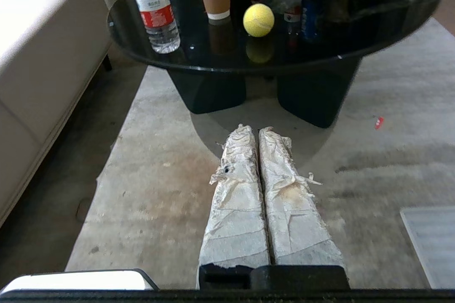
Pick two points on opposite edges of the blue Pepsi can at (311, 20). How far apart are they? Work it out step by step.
Real size ≈ 4.9 cm
Endpoints: (301, 20), (323, 21)
Size in pixels = √((323 − 301)² + (21 − 20)²) = 22 px
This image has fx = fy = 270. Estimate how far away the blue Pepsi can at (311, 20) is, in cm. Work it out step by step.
Depth = focal length × real size / size in pixels = 270 × 4.9 / 22 = 60.1 cm
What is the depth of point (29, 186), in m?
0.97
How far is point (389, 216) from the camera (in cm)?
74.2
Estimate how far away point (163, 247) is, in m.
0.77
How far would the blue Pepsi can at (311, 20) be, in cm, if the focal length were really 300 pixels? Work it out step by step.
Depth = focal length × real size / size in pixels = 300 × 4.9 / 22 = 66.8 cm
